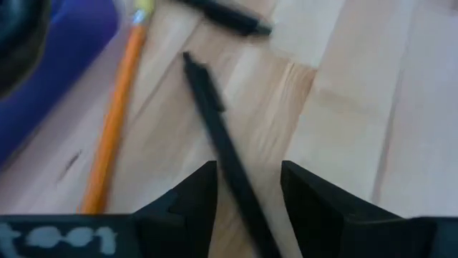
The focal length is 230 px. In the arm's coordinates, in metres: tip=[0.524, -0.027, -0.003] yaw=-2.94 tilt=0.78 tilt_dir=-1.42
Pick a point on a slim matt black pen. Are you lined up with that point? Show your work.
Slim matt black pen: pixel (222, 143)
Spot straight below the gripper: (252, 171)
Error right in the image ≈ -0.014 m
Error up in the image ≈ 0.012 m
Image right, in the arm's axes = (cos(yaw), sin(yaw)) = (cos(-2.94), sin(-2.94)) = (-0.980, -0.200)
Image up, in the arm's axes = (-sin(yaw), cos(yaw)) = (0.200, -0.980)
Move = error right * image right + error up * image up = -0.014 * (-0.980, -0.200) + 0.012 * (0.200, -0.980) = (0.016, -0.009) m
Goal = tip + move = (0.524, -0.027) + (0.016, -0.009) = (0.540, -0.036) m
Distance to move = sqrt(0.016^2 + (-0.009)^2) = 0.018 m
Lined up (within 0.02 m)? 0.018 < 0.02, so yes
